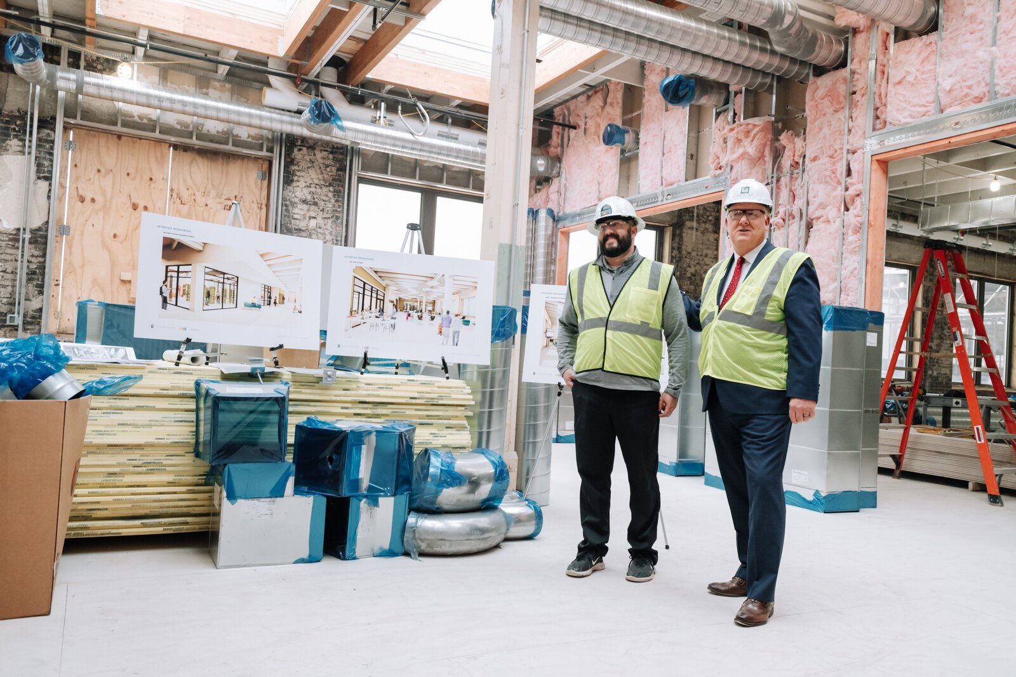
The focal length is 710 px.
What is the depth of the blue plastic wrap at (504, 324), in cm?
428.1
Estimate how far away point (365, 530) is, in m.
3.24
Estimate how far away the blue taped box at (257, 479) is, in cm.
301.8
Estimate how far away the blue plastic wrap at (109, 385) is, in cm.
293.4
